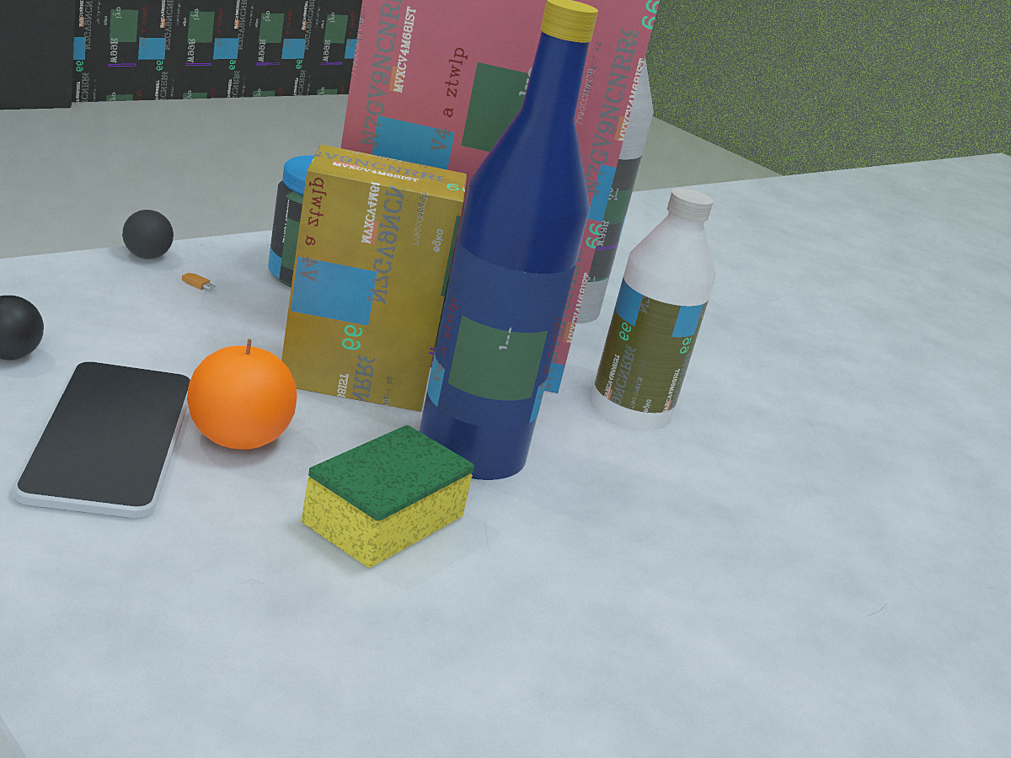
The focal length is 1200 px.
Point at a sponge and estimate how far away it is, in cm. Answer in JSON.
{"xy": [386, 494], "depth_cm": 68.2}
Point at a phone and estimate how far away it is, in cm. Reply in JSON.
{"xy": [106, 442], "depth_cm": 72.6}
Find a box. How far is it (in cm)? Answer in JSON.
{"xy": [371, 275], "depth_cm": 80.4}
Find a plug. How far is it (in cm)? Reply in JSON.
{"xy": [197, 281], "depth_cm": 95.0}
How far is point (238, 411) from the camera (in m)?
0.728
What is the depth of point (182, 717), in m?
0.559
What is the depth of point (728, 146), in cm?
444.9
